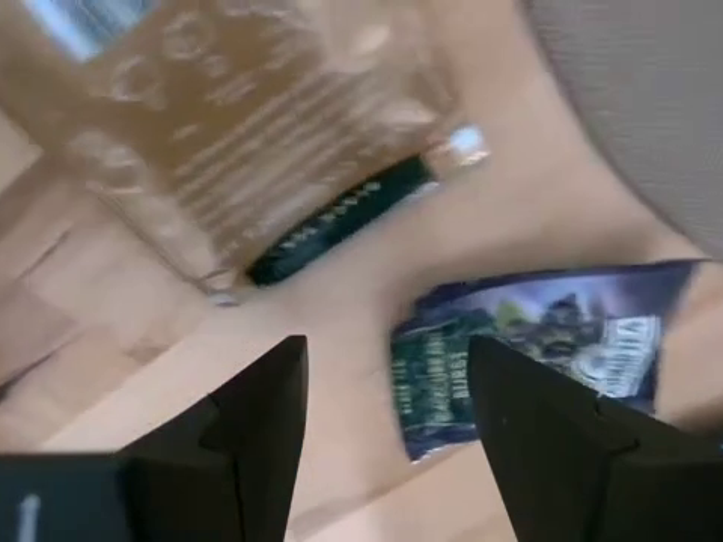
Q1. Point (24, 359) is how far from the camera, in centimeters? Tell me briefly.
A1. The distance from the camera to point (24, 359) is 9.6 centimeters.

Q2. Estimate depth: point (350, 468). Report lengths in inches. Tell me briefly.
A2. Seen from the camera, point (350, 468) lies at a depth of 5.5 inches.

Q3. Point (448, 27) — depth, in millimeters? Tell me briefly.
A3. The distance from the camera to point (448, 27) is 80 millimeters.

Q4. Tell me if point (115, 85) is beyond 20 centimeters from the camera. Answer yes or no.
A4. No.

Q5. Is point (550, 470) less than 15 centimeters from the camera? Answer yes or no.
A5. Yes.

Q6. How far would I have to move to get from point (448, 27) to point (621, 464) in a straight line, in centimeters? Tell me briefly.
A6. Between point (448, 27) and point (621, 464), the distance is 6.9 centimeters.

